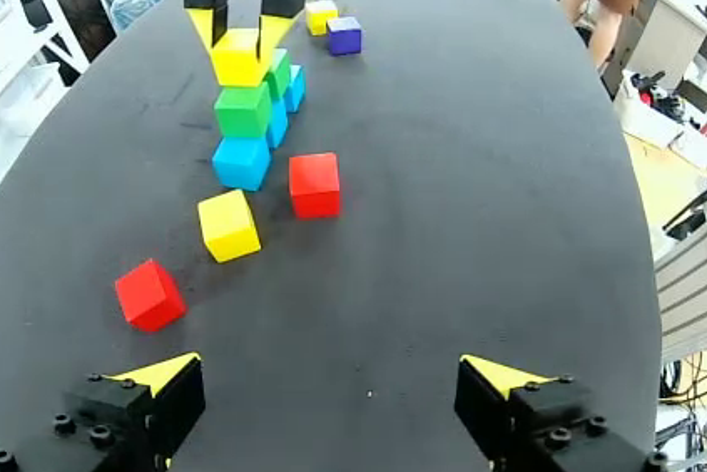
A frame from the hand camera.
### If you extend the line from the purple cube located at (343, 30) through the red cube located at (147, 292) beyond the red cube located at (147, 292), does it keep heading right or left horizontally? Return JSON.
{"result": "left"}

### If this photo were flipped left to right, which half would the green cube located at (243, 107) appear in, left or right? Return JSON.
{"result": "right"}

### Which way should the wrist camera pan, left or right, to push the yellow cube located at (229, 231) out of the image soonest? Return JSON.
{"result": "right"}

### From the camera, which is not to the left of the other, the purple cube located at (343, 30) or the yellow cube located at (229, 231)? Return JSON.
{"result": "the purple cube"}

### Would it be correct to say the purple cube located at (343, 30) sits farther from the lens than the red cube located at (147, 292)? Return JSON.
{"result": "yes"}

